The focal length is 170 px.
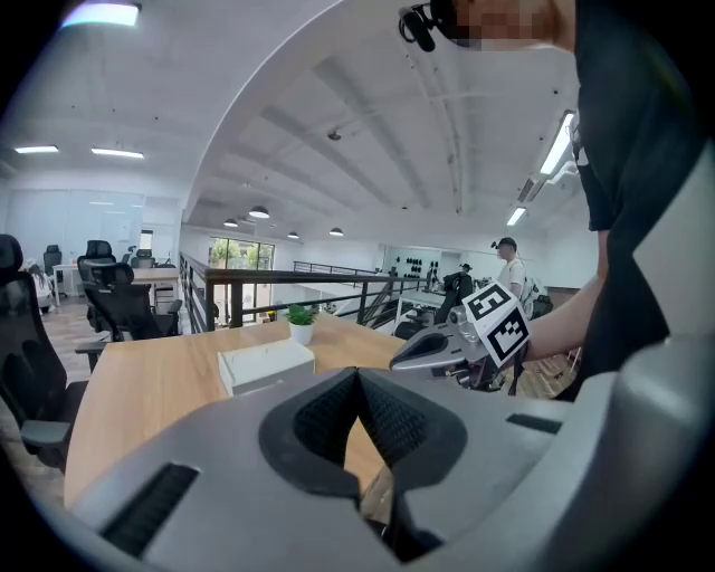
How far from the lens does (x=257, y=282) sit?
937 mm

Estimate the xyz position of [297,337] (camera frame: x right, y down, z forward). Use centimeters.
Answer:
(-25.2, 21.5, 67.6)

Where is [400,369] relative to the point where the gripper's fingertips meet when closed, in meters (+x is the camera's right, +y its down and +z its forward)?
(0.052, 0.061, 0.107)

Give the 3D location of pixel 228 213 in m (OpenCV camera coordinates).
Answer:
(-5.019, -2.857, 5.334)

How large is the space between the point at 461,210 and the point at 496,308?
6.044 metres

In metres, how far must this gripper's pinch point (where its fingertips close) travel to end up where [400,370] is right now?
0.134

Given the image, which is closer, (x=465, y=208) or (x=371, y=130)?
(x=371, y=130)

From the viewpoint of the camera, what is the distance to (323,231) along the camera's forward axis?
6.375 metres

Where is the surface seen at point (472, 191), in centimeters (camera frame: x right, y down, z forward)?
(315.1, -263.8, 376.3)

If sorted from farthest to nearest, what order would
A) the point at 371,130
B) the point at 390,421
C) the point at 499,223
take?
1. the point at 499,223
2. the point at 371,130
3. the point at 390,421

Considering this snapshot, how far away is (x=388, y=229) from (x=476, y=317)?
247.10 inches

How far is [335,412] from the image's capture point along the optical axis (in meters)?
0.079

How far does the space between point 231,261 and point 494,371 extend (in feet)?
23.636

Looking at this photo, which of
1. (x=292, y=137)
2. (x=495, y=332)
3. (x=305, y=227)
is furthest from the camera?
(x=305, y=227)

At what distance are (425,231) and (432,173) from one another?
2.342m

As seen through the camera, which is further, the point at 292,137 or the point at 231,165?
the point at 231,165

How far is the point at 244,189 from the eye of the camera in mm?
4370

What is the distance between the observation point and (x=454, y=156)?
2.472m

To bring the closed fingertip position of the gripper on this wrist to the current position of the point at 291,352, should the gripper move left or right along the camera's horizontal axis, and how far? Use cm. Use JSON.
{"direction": "left", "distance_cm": 21.6}

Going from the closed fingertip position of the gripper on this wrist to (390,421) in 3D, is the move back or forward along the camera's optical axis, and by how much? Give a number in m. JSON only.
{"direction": "back", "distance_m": 0.038}

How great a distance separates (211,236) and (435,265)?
8.376 m

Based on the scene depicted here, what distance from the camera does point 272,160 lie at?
11.067 ft

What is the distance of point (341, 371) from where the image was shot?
0.099m

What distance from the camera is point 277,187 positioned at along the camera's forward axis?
449.4 centimetres

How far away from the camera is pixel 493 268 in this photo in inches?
188.71

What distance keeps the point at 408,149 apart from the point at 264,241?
5.556 m

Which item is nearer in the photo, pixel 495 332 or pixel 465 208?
pixel 495 332
